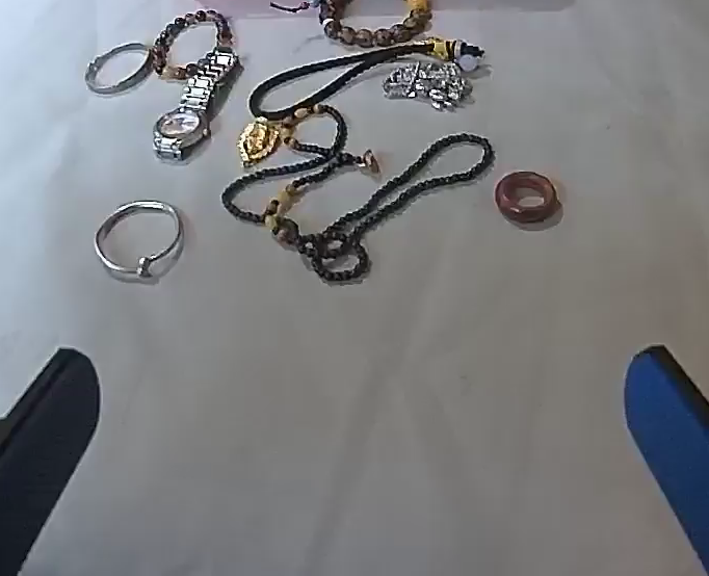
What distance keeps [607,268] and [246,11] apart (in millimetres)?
296

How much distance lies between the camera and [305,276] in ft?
0.929

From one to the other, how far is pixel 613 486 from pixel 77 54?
420 millimetres

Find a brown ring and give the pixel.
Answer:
(526, 200)

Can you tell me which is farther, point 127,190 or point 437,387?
point 127,190

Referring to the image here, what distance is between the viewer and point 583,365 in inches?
9.73

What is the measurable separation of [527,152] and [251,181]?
14.2cm

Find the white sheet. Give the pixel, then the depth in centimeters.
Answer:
(673,226), 27.8 centimeters

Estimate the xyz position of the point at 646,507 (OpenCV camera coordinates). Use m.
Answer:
(0.107, 0.086, 0.212)

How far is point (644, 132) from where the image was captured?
312 millimetres

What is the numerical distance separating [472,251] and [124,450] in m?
0.173

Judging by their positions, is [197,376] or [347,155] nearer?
[197,376]

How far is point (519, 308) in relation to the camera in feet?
0.866

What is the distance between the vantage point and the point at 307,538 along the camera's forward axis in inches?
8.71

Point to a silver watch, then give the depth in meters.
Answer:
[194,107], 0.348 meters

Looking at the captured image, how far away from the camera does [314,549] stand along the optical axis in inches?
8.61

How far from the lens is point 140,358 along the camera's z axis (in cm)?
26.7

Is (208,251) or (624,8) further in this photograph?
(624,8)

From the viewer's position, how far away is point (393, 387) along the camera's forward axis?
0.822 feet

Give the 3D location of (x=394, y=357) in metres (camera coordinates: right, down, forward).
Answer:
(0.016, 0.028, 0.258)
